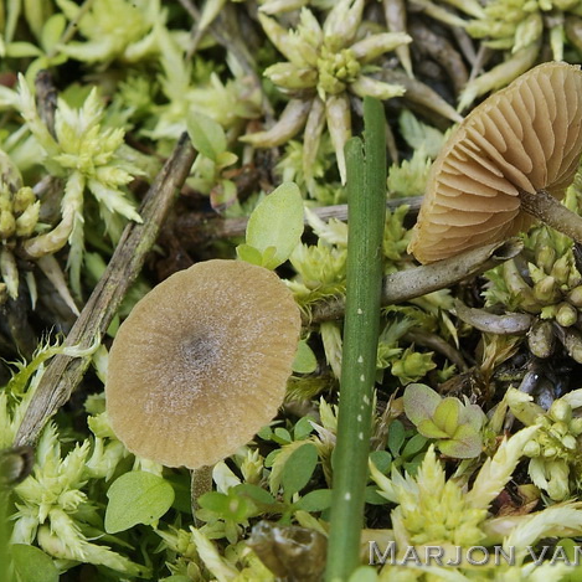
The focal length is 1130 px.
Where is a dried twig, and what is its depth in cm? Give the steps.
Location: (238, 226)
Opposite edges: (176, 228), (422, 199)
Span in the image = sqrt((422 - 176)**2 + (228 - 199)**2) = 248 px
True span ~ 2.6 cm
Depth = focal length * true span / span in the image = 1130 * 2.6 / 248 = 11.8 cm
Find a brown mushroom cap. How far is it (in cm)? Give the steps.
Location: (202, 364)
Opposite edges: (135, 453), (269, 272)
Span in the image = sqrt((269 - 135)**2 + (453 - 272)**2) = 225 px
True span ~ 1.8 cm
Depth = focal length * true span / span in the image = 1130 * 1.8 / 225 = 9.0 cm
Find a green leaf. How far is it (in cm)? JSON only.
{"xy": [277, 223], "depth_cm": 10.4}
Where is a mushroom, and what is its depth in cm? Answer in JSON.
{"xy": [525, 179], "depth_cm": 9.8}
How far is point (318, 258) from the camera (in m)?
0.110
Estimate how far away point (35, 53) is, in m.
0.127
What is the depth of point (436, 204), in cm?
9.6
